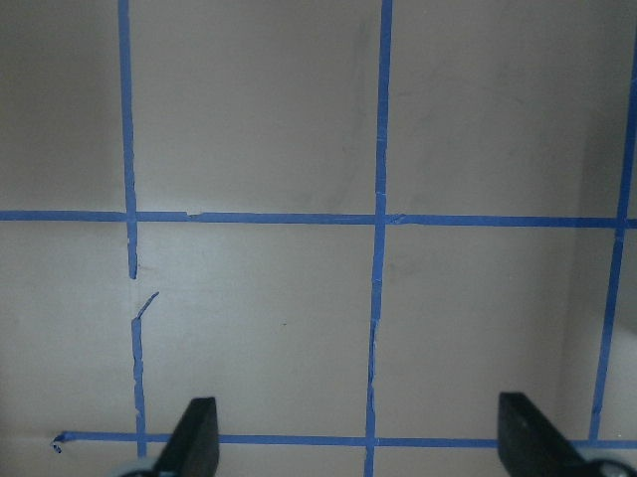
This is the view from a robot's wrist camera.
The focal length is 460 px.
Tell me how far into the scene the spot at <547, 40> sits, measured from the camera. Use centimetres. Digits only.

43.0

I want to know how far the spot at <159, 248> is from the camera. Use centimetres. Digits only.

46.6

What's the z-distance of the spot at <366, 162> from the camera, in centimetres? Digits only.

45.0

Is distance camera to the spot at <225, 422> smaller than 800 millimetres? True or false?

True

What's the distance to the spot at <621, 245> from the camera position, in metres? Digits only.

0.463

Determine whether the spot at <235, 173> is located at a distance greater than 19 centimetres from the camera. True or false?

True

